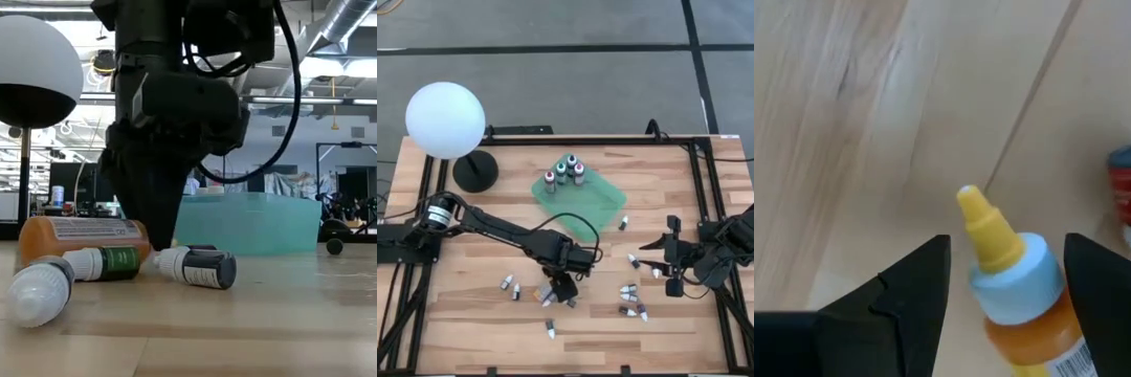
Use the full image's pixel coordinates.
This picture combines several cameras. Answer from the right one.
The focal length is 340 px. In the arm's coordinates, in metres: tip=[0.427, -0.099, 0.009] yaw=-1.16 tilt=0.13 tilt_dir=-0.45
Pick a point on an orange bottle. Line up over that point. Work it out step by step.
Orange bottle: at (1024, 298)
Where the gripper would land: (1010, 250)
Error right in the picture ≈ 0.002 m
Error up in the picture ≈ -0.010 m
Picture right, in the arm's axes = (cos(yaw), sin(yaw)) = (cos(-1.16), sin(-1.16)) = (0.399, -0.917)
Picture up, in the arm's axes = (-sin(yaw), cos(yaw)) = (0.917, 0.399)
Move = error right × picture right + error up × picture up = 0.002 × (0.399, -0.917) + (-0.010) × (0.917, 0.399) = (-0.008, -0.006) m
New position = tip + move = (0.427, -0.099) + (-0.008, -0.006) = (0.419, -0.105) m
Length of the move = √((-0.008)² + (-0.006)²) = 0.010 m
Lined up to begin with (within 0.02 m)? 0.010 < 0.02, so yes
